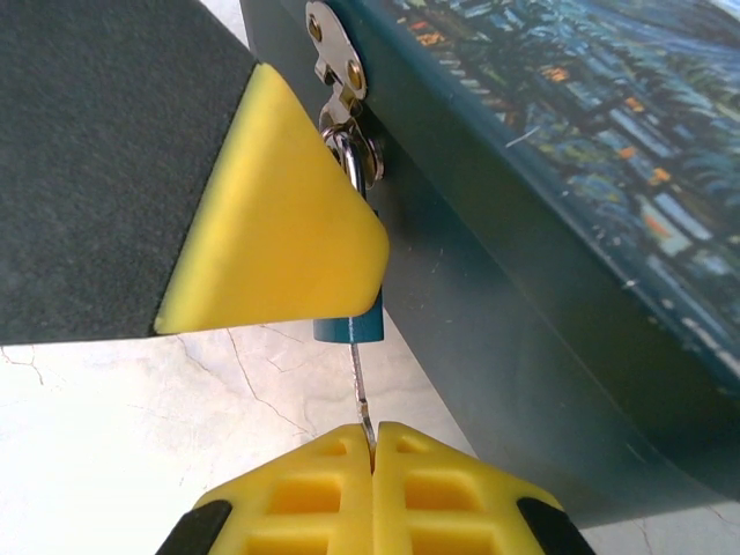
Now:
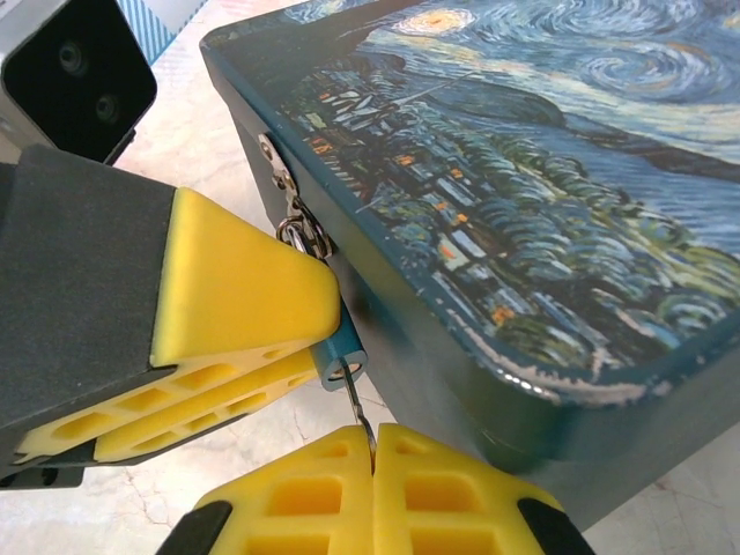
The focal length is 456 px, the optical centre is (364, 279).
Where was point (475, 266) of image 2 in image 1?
moved
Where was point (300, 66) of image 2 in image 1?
out of view
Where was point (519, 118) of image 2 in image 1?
moved
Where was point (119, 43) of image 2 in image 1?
out of view
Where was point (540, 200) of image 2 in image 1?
out of view
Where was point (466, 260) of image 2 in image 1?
moved
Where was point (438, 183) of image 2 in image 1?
moved
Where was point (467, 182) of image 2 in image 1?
moved
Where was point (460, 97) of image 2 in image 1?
out of view
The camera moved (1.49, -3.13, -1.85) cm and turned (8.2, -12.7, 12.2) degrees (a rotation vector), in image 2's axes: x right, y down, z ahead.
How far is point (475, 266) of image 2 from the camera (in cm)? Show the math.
Match in image 1: it moved, so can't triangulate
Estimated depth ≈ 7.1 cm
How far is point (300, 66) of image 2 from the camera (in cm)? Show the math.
Match in image 1: out of view, so can't triangulate
Estimated depth ≈ 12.5 cm
